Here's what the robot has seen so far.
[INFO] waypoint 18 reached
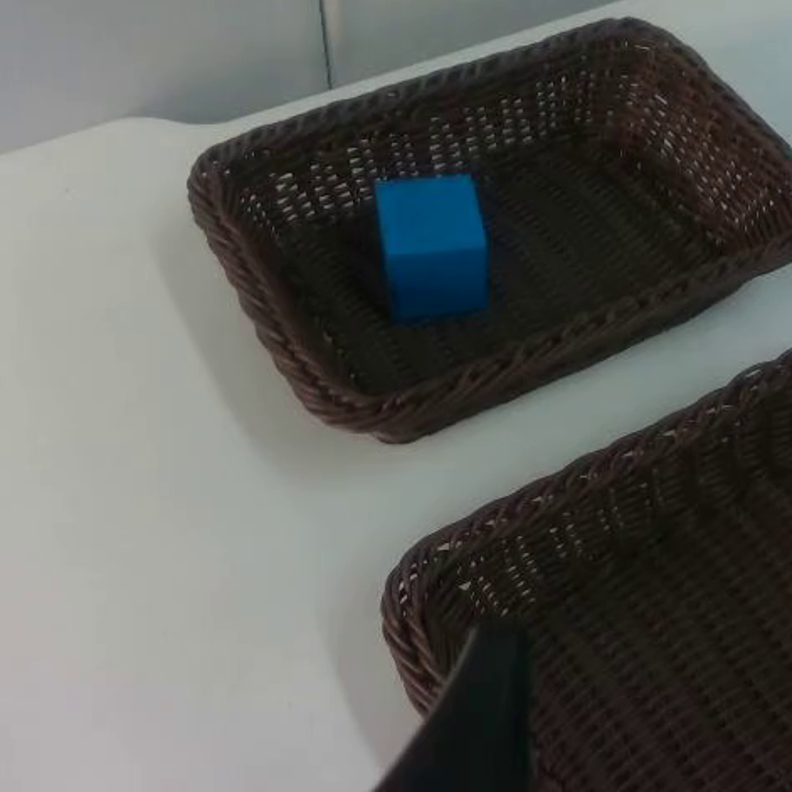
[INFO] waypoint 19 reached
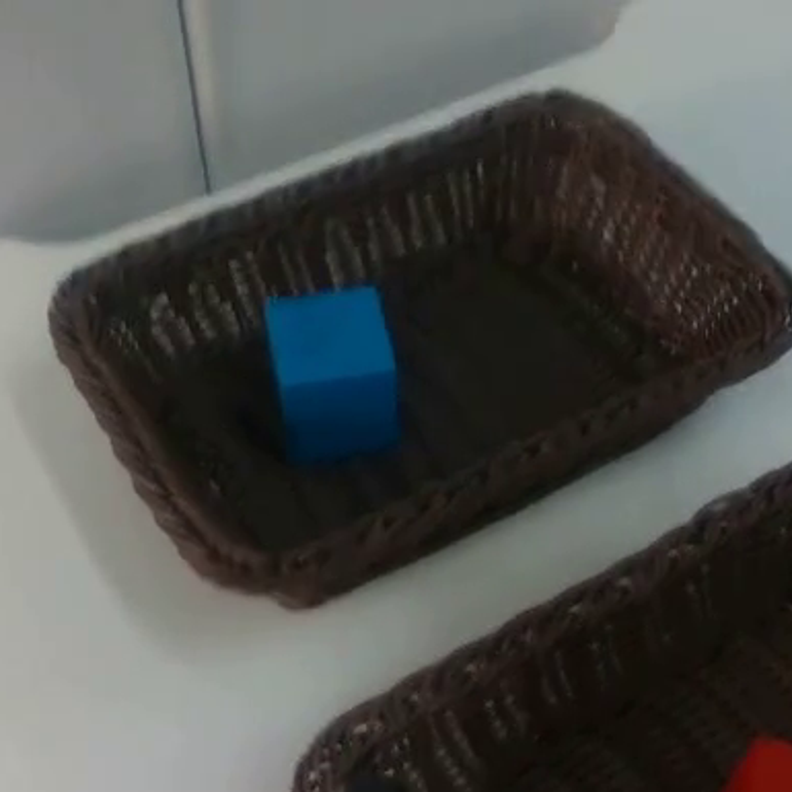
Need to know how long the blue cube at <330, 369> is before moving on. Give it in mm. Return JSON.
{"result_mm": 73}

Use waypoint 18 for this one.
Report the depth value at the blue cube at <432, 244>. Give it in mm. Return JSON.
{"result_mm": 495}

